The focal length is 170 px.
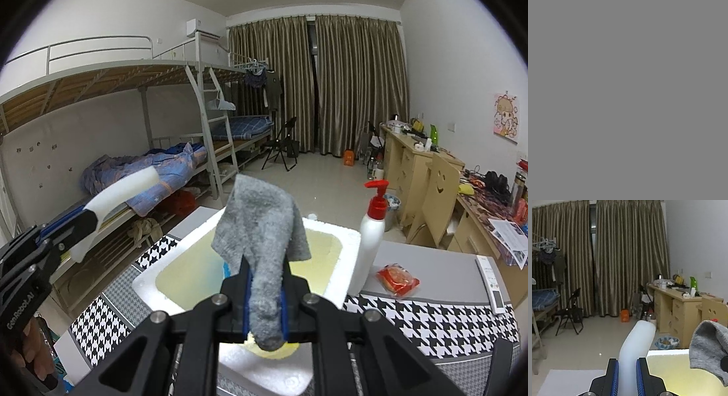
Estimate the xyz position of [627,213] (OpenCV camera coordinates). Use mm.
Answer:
(-58, -1950, 3621)

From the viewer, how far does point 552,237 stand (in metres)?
3.484

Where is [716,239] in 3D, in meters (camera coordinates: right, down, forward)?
(1.133, -0.808, 1.976)

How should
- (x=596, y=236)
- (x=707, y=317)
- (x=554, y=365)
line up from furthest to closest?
(x=596, y=236)
(x=554, y=365)
(x=707, y=317)

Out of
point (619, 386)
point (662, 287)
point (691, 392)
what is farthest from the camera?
point (662, 287)

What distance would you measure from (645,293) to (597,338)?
4.259 ft

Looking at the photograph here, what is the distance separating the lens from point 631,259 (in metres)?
3.796

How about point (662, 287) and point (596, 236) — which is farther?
point (596, 236)

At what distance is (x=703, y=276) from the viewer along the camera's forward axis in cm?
241.4

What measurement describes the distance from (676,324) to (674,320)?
5.7cm

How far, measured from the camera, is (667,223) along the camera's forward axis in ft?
12.243

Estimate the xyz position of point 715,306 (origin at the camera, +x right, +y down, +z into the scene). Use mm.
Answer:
(642, 54, 1185)

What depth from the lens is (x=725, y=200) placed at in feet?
5.308

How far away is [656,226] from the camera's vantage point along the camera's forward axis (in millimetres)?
3749

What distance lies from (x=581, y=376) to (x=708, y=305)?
113.6 cm

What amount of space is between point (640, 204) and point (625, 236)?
90.4 centimetres

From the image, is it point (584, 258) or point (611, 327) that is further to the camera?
point (584, 258)

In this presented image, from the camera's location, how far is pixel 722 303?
42.59 inches

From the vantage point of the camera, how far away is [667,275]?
3.898 meters

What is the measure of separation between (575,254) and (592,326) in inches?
65.88

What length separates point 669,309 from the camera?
2639 mm

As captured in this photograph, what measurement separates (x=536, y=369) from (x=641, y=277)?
290.4 cm

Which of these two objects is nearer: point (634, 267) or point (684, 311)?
point (684, 311)
